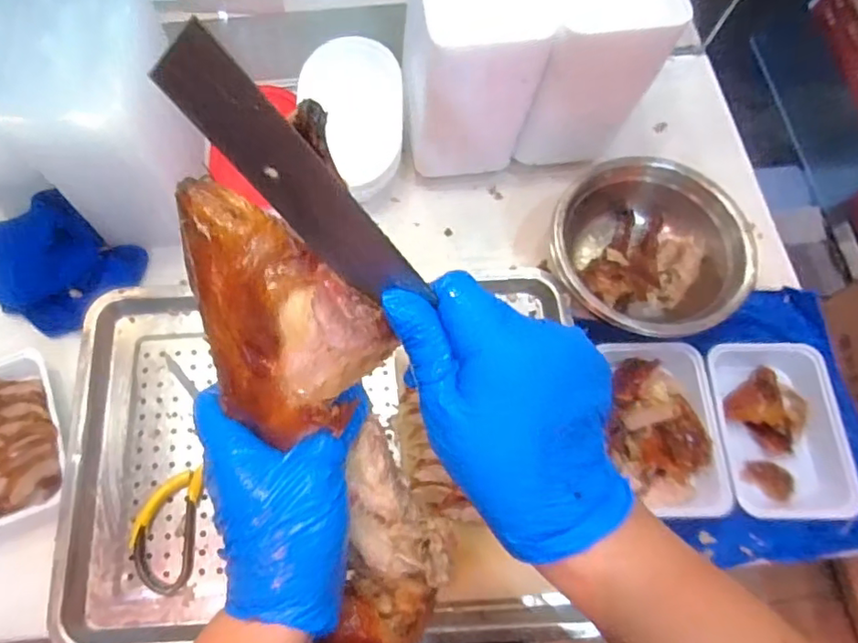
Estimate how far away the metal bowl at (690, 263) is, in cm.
60.3
